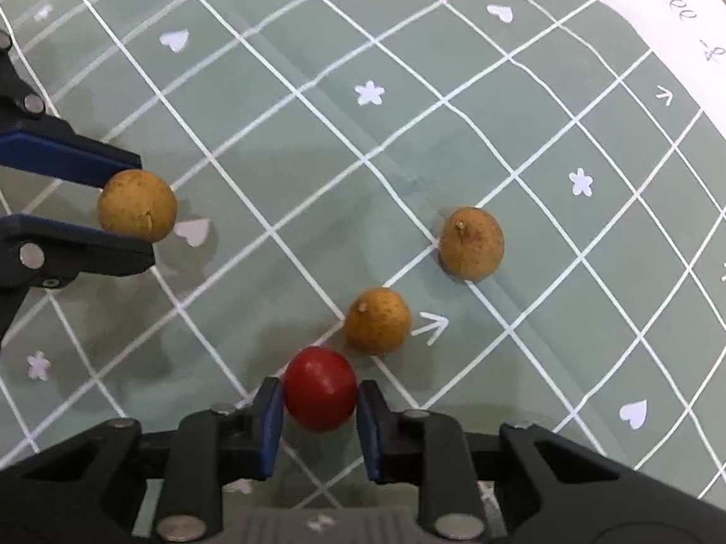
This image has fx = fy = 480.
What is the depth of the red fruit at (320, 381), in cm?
16.0
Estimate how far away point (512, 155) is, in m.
0.200
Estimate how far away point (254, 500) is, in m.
0.178
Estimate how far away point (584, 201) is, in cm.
19.5
